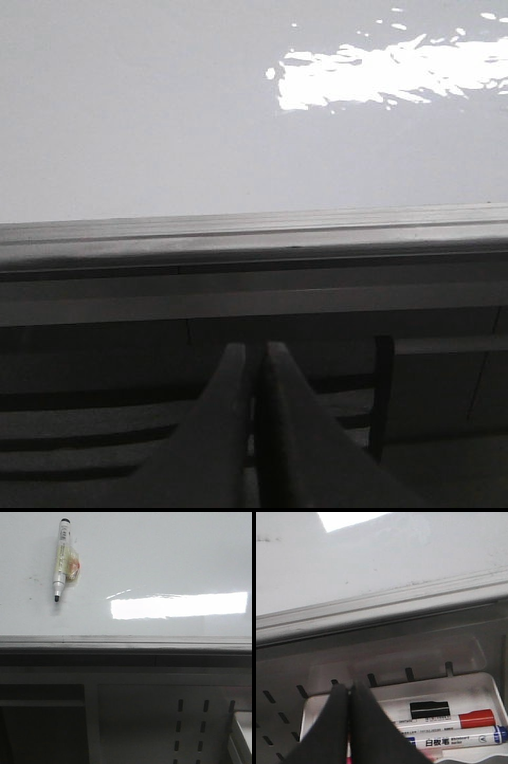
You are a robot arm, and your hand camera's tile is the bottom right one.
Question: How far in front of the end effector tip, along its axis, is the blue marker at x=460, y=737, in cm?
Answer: ~14.2 cm

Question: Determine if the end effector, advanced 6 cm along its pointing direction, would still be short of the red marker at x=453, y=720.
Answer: yes

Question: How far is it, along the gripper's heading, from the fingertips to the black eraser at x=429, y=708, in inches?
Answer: ~6.9 in

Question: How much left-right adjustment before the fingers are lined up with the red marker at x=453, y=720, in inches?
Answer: 4.0 in right

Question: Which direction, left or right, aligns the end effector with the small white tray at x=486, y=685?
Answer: right

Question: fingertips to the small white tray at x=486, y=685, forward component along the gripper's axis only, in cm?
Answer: ~18.1 cm

